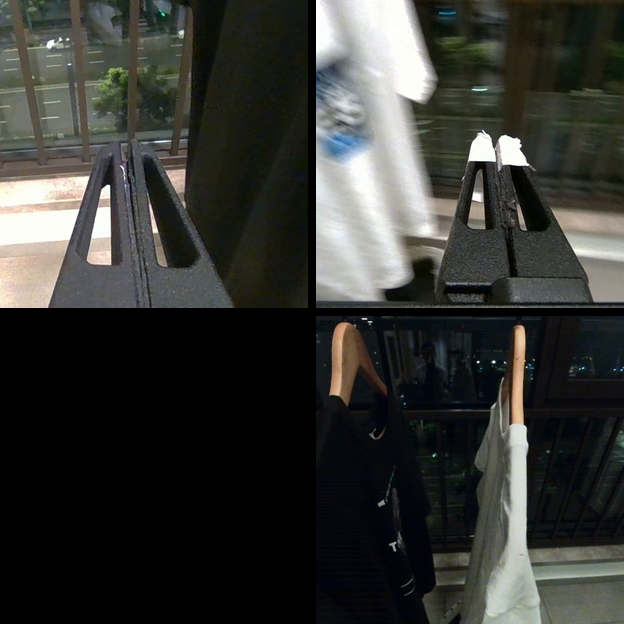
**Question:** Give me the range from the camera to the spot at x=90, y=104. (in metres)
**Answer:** Around 0.986 m

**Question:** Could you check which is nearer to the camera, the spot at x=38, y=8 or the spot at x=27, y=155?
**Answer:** The spot at x=38, y=8

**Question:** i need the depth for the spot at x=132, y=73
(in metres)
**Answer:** Around 0.941 m

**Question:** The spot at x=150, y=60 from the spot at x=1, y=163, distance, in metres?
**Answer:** Around 0.487 m

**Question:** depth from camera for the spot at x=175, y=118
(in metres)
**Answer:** Around 1.063 m

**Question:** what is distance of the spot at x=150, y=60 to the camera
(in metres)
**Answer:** Around 0.944 m

